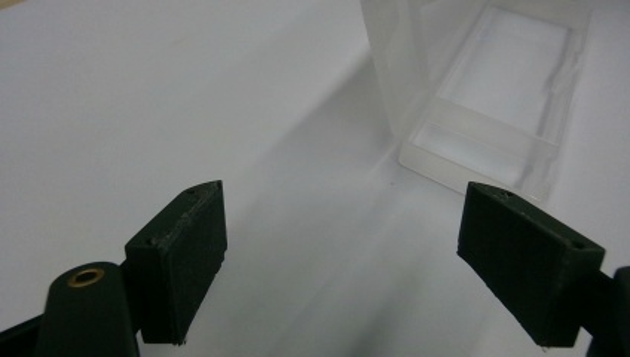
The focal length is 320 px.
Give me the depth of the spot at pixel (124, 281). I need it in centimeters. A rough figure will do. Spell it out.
Seven centimetres
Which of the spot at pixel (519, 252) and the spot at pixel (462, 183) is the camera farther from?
The spot at pixel (462, 183)
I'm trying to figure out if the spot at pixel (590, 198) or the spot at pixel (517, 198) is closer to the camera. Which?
The spot at pixel (517, 198)
